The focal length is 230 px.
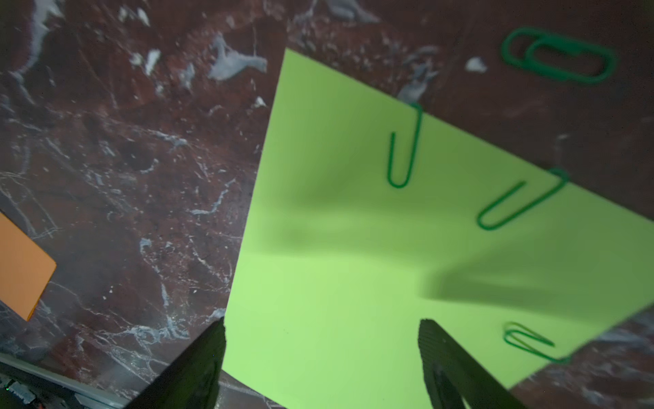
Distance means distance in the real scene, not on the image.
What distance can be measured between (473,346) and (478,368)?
0.177ft

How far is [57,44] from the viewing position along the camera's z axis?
10.7 centimetres

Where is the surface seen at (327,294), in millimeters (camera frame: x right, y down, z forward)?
(3, 47, 123)

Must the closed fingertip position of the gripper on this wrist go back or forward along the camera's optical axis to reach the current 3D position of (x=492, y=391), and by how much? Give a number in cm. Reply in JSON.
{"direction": "back", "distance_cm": 3.5}

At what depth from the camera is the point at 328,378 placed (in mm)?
151

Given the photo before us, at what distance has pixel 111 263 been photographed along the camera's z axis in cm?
16.7

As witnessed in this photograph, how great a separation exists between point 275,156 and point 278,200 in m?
0.019

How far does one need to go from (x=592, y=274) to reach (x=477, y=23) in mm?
94

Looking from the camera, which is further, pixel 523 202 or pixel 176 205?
pixel 176 205

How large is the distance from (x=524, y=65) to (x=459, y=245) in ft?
0.197

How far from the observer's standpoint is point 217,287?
0.146 m

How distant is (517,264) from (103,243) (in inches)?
9.42

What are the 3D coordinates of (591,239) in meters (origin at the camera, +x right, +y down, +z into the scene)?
(0.095, 0.013, 0.081)

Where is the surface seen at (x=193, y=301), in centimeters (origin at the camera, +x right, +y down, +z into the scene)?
(-8.8, 6.4, 15.8)

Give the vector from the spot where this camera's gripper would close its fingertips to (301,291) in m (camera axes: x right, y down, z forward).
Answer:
(-0.011, -0.005, 0.032)

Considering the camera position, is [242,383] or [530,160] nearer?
[530,160]

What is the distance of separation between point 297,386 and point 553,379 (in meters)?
0.146

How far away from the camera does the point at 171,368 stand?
0.227 ft

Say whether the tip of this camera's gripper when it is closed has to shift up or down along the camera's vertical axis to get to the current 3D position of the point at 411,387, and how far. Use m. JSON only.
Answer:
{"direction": "down", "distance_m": 0.050}

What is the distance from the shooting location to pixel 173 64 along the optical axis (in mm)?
96

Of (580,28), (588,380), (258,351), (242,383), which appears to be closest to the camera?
(580,28)

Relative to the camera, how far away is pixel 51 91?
119 millimetres

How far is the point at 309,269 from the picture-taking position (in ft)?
0.392

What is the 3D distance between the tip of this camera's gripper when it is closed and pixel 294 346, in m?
0.066

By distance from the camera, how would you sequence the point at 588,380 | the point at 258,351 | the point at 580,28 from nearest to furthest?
1. the point at 580,28
2. the point at 588,380
3. the point at 258,351

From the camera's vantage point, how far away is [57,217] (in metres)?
0.162
